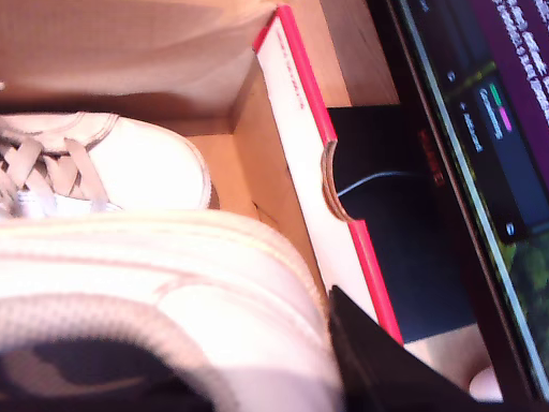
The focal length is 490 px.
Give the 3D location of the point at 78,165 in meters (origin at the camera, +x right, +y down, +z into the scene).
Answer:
(-0.100, -0.021, 0.256)

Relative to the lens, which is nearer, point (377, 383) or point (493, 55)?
point (377, 383)

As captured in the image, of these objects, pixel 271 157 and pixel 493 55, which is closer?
pixel 493 55

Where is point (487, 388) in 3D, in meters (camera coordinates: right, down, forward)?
(0.147, 0.127, 0.337)

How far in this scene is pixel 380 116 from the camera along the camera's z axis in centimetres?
37.7

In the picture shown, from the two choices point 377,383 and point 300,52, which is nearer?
point 377,383

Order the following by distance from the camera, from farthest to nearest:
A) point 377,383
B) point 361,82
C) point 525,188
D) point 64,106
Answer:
point 361,82, point 64,106, point 525,188, point 377,383

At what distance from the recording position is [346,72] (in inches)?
16.35

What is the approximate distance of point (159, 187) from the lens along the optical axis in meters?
0.270

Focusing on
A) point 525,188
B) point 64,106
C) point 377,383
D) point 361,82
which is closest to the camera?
point 377,383

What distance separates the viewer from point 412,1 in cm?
25.9

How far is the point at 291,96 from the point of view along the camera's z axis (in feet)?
0.860

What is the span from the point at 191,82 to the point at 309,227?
0.115 meters

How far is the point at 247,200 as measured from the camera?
0.332 m

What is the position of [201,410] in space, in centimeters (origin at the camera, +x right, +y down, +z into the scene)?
(-0.9, 2.6, 6.3)

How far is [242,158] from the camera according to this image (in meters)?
0.336

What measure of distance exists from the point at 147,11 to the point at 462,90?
158 mm

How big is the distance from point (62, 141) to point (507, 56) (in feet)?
0.730

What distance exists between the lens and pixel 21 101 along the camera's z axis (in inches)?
10.64

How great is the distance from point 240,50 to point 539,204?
176mm

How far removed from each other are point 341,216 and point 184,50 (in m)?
0.125

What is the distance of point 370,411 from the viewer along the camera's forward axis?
0.085 metres

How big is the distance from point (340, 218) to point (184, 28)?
127 millimetres
